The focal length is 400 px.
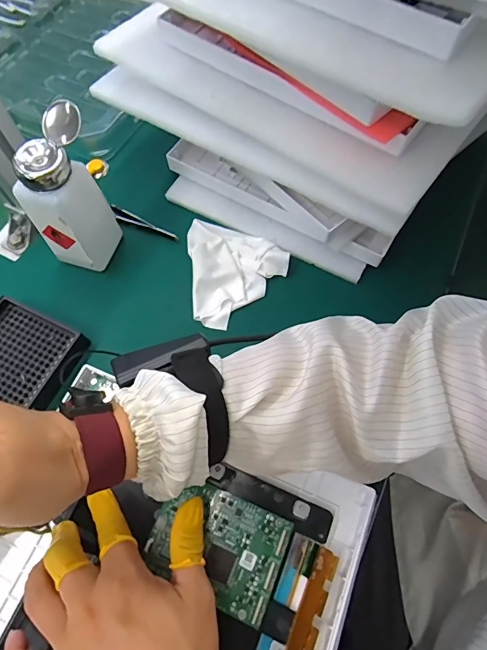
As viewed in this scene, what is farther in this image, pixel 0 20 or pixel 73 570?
pixel 0 20

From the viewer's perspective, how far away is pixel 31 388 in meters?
0.349

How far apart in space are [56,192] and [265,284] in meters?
0.199

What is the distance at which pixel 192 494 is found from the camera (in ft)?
1.004

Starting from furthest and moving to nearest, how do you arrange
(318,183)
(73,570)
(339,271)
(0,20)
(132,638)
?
(0,20) → (339,271) → (318,183) → (73,570) → (132,638)

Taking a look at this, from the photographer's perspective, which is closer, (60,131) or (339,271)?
(60,131)

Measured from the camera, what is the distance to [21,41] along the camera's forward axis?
54.7cm

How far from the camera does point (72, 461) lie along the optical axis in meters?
0.197

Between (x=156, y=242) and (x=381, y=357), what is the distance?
0.866ft

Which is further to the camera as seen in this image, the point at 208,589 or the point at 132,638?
the point at 208,589

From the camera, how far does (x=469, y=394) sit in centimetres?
24.0

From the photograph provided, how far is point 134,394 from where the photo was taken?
233 millimetres

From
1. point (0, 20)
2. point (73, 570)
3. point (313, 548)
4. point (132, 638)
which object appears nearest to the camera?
point (132, 638)

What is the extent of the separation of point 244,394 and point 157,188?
0.297m

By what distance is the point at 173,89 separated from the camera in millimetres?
365

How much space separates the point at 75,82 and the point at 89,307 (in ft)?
1.072

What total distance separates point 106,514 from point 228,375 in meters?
0.138

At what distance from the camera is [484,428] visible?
231 millimetres

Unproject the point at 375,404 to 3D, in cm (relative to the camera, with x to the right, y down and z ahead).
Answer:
(8.2, 4.9, 25.1)

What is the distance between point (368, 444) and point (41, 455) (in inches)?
7.28

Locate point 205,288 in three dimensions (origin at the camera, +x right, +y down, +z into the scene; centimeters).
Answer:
(-3.7, -3.5, 38.6)

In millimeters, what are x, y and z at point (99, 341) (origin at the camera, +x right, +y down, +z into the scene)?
(-136, 16, 381)

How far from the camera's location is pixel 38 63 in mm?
534
